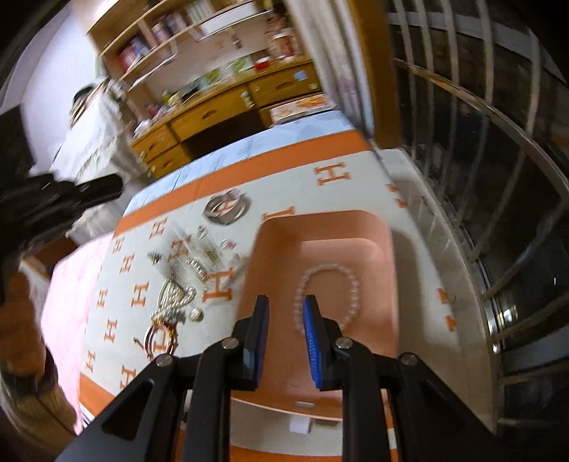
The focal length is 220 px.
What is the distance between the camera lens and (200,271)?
284 millimetres

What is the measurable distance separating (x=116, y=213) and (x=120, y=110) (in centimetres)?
79.3

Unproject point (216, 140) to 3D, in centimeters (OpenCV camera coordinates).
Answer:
(-43.5, -65.1, 120.8)

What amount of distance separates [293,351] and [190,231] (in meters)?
0.26

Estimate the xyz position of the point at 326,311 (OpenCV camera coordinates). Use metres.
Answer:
(0.039, 0.063, 0.197)

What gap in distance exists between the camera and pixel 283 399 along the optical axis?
15.3cm

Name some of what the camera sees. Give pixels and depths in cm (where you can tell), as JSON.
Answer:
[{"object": "cloth", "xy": [320, 198], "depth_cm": 28.3}, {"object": "pink tray", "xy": [387, 256]}]

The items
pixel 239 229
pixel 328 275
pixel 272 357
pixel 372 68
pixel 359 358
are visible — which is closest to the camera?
pixel 359 358

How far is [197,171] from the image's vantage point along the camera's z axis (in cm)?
47.5

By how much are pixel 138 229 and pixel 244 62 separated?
4.512 ft

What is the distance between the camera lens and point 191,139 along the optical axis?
1124 mm

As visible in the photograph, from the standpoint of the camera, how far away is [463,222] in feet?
1.57

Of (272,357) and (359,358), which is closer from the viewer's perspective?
(359,358)

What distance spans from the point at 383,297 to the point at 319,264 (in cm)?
7.5

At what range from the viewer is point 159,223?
404mm

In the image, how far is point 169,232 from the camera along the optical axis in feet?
1.21

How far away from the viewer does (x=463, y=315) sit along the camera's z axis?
40.1 cm

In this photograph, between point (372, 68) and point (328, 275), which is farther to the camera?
point (372, 68)
